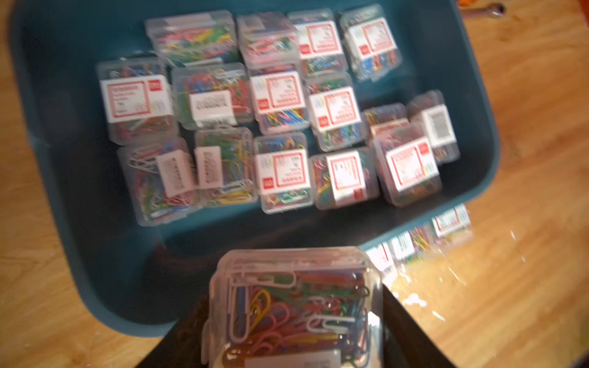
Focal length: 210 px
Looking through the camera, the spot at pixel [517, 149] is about 29 centimetres away.
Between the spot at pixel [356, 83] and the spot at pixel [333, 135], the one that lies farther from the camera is the spot at pixel [356, 83].
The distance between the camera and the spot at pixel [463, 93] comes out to 20 centimetres.
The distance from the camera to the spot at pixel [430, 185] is 20 centimetres.
